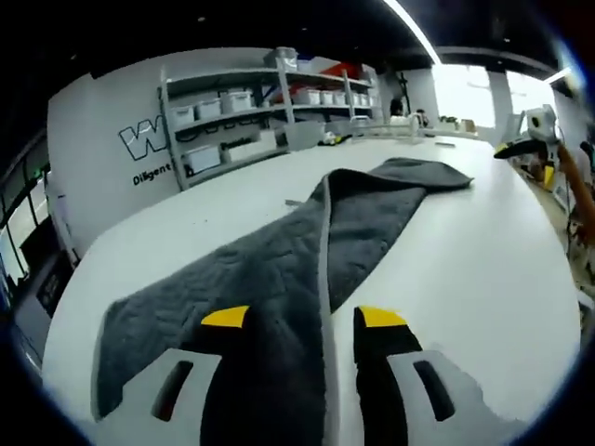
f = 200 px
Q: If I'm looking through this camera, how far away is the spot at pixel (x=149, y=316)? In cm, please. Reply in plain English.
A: In camera coordinates, the spot at pixel (x=149, y=316) has a depth of 13.8 cm.
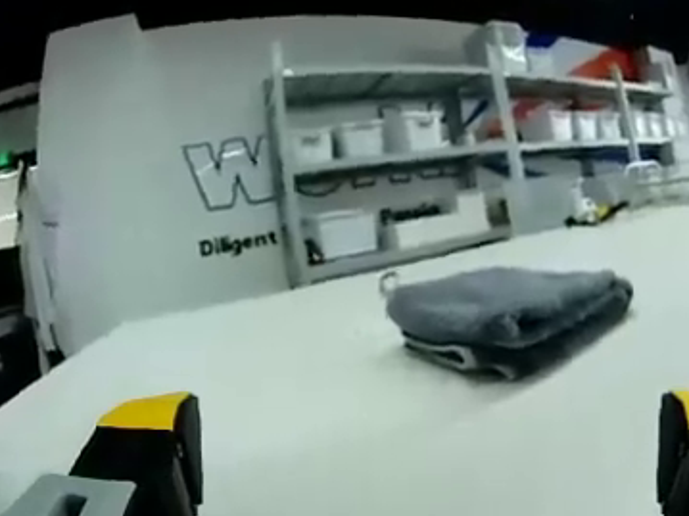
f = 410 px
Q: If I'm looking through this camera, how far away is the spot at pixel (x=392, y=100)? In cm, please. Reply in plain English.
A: In camera coordinates, the spot at pixel (x=392, y=100) has a depth of 297.9 cm.
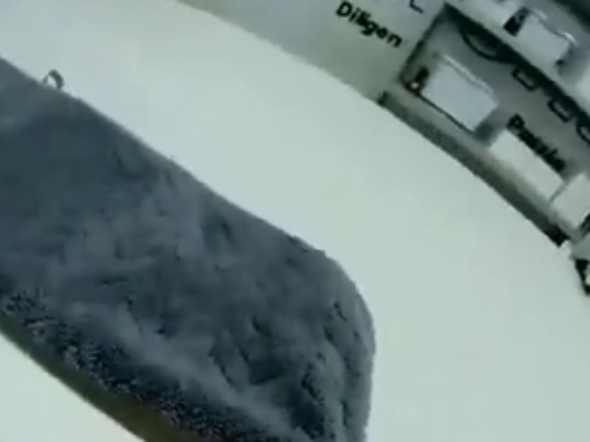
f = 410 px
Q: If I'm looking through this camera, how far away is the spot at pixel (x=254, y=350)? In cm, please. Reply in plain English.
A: In camera coordinates, the spot at pixel (x=254, y=350) has a depth of 17.2 cm.
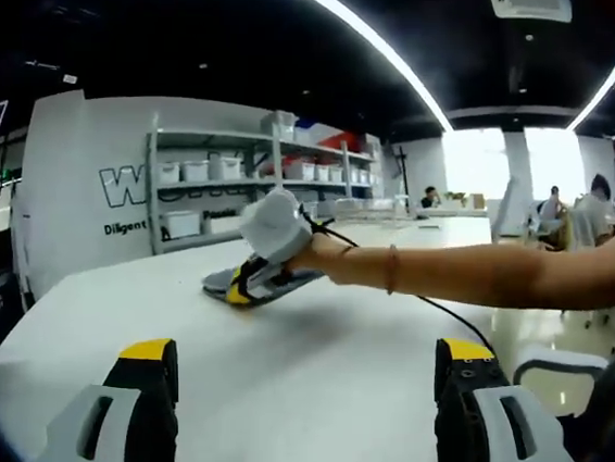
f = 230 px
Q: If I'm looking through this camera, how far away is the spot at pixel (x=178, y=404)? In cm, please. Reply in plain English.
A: In camera coordinates, the spot at pixel (x=178, y=404) has a depth of 13.2 cm.
